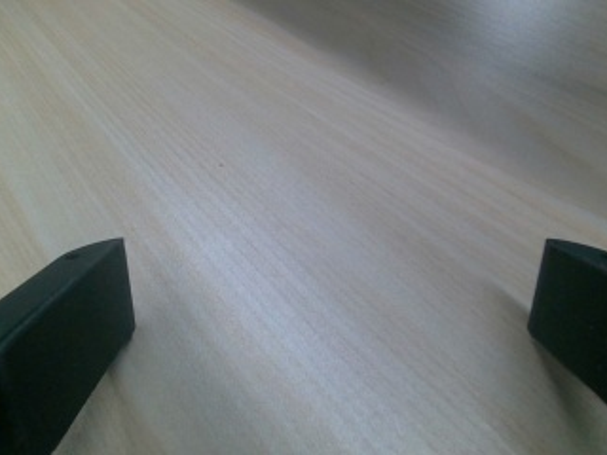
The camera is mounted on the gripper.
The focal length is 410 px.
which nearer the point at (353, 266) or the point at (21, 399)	the point at (21, 399)
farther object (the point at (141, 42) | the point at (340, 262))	the point at (141, 42)
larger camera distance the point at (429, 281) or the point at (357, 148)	the point at (357, 148)
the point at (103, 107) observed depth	19 centimetres
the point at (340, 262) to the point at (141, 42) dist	18 centimetres
